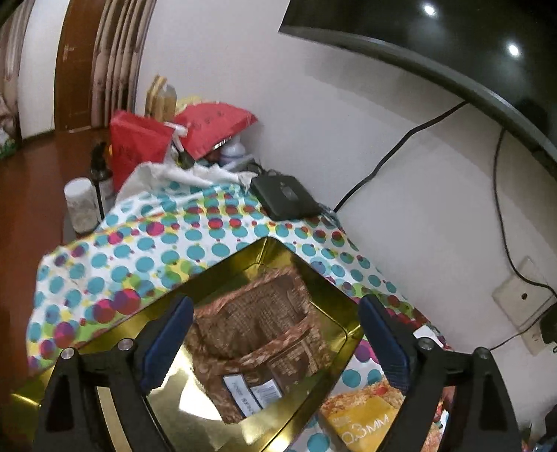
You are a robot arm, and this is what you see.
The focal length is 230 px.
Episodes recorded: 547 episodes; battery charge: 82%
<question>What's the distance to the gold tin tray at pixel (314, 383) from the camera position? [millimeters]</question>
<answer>193 millimetres</answer>
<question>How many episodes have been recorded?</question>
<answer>547 episodes have been recorded.</answer>
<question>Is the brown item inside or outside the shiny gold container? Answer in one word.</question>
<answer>Inside</answer>
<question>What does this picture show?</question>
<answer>A gripper's two dark fingers reach over a table with a colourful dotted cloth, where a shiny gold container holds a brown item and assorted things sit near a white wall.</answer>
